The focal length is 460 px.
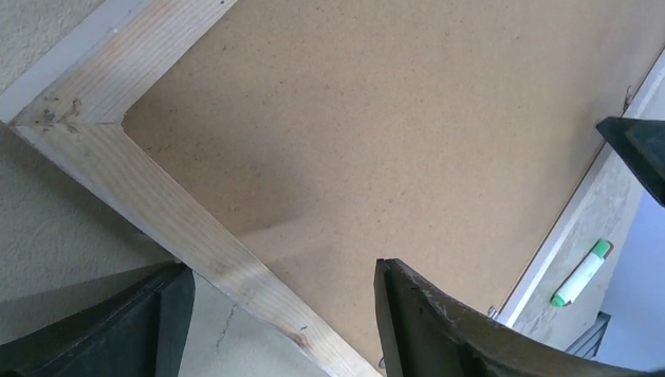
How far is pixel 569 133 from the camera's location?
14.04 inches

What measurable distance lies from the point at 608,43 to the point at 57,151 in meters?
0.386

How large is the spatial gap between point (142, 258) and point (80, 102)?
0.172 ft

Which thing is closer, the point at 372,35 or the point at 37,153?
the point at 37,153

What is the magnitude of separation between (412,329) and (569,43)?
266 mm

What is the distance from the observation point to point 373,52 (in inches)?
6.90

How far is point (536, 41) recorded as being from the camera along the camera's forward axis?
26.8 centimetres

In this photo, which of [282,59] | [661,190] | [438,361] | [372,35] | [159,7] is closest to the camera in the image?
[438,361]

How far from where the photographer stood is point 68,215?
4.66 inches

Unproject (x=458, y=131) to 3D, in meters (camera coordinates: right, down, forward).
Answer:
(0.064, -0.029, 0.238)

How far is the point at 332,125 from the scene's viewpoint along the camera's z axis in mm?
172

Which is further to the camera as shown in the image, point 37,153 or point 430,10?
point 430,10

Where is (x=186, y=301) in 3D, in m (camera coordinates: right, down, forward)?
(-0.045, 0.034, 0.136)

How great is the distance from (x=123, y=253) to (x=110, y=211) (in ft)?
0.048

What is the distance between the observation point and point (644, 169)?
0.352 m

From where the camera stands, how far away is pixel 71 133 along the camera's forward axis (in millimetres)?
108

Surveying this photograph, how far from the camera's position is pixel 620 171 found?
1.678 ft

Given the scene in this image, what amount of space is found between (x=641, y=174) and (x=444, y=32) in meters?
0.247

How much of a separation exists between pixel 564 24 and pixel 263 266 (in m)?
0.244

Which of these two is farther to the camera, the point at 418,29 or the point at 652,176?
the point at 652,176

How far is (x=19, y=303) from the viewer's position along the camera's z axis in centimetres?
11.6

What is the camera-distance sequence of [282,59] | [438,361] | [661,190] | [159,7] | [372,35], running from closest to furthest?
[438,361] < [159,7] < [282,59] < [372,35] < [661,190]

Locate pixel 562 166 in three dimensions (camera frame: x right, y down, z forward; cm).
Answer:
(18.3, -1.7, 37.1)
